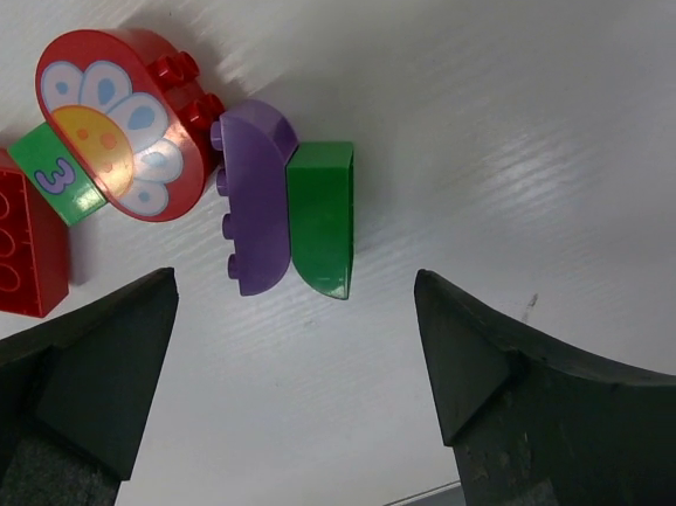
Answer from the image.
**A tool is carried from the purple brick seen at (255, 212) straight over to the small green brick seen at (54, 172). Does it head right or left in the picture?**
Left.

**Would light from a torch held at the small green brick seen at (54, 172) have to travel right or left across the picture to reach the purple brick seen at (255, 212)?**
Right.

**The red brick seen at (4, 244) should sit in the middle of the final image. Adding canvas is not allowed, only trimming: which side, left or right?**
Right.

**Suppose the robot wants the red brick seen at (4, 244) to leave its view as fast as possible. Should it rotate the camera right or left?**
Right.

